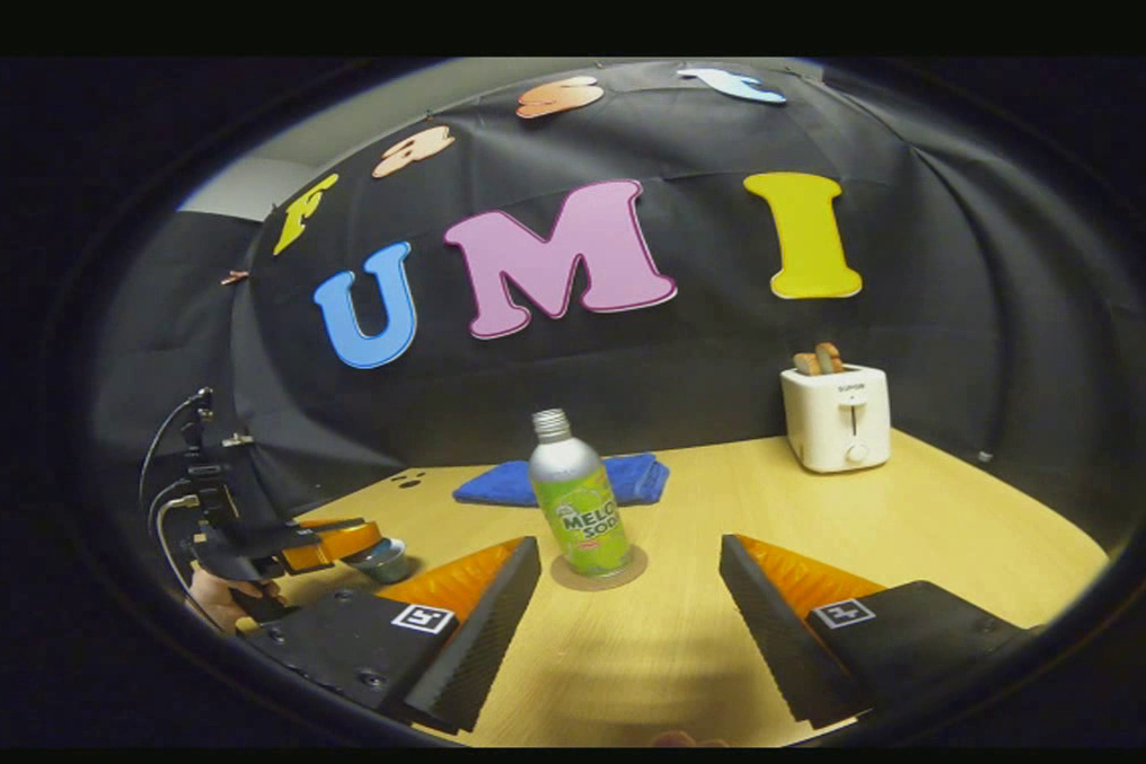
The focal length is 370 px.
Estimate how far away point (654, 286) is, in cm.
59.1
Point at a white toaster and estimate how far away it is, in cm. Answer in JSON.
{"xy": [836, 404], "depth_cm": 44.4}
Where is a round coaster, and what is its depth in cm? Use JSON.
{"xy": [575, 581], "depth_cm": 33.4}
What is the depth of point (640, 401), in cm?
67.8
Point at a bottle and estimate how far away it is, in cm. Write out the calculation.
Pixel: (571, 485)
Endpoints: (541, 507), (608, 479)
Size in pixels = sqrt((608 - 541)**2 + (507 - 479)**2) = 73 px
Real size ~ 6.4 cm
Depth = focal length * real size / size in pixels = 370 * 6.4 / 73 = 32.4 cm
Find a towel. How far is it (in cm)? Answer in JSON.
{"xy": [636, 472], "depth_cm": 55.9}
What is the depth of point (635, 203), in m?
0.535
